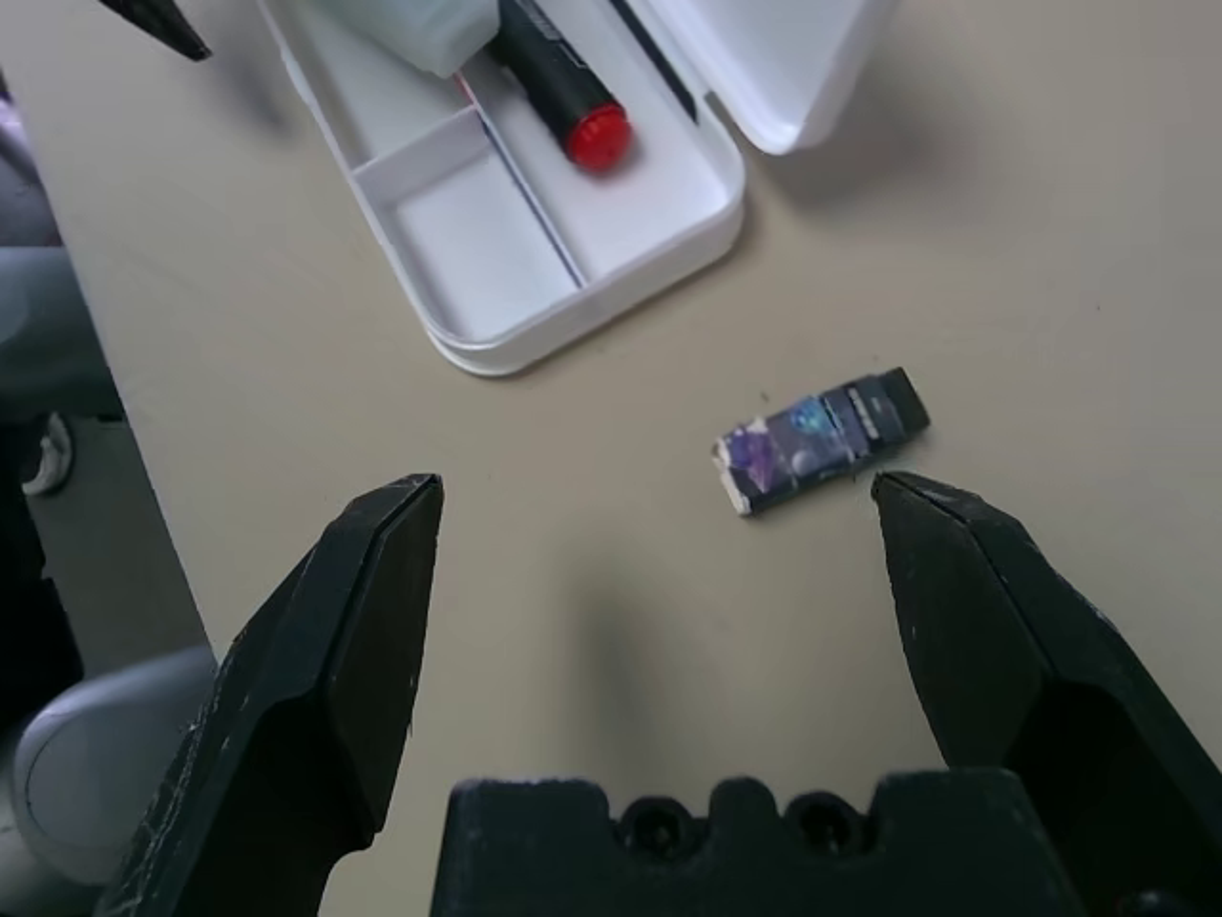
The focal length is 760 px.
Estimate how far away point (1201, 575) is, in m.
0.151
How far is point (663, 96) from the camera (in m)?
0.193
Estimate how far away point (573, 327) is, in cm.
18.0
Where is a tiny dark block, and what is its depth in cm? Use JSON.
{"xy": [820, 440], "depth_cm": 15.9}
